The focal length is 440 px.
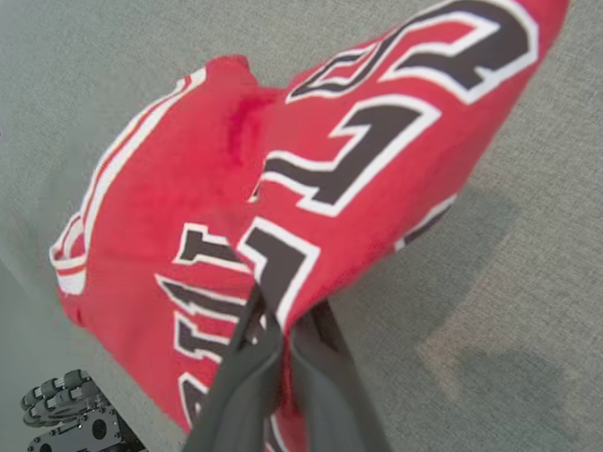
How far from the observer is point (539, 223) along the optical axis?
19.9 centimetres

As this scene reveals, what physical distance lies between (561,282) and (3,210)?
1.331 ft

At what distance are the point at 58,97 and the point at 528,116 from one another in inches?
13.41

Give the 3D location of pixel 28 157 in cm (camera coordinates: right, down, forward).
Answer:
(-23.0, -5.8, 35.8)

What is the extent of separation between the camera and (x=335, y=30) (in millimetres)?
263

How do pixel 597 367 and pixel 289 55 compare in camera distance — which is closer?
pixel 597 367

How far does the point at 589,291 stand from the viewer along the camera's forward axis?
0.611ft

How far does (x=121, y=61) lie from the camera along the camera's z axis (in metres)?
0.330

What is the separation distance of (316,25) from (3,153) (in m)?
0.299

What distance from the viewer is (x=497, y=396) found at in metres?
0.190

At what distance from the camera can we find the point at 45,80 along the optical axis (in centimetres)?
36.8

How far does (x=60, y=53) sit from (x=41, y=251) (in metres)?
0.172

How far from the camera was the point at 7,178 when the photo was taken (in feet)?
1.203

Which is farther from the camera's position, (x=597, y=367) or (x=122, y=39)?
(x=122, y=39)

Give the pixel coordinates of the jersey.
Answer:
(323, 177)

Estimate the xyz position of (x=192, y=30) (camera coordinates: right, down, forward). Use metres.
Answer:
(-0.075, -0.135, 0.307)

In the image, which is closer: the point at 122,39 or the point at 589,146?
the point at 589,146

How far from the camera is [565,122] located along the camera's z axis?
20.5 centimetres
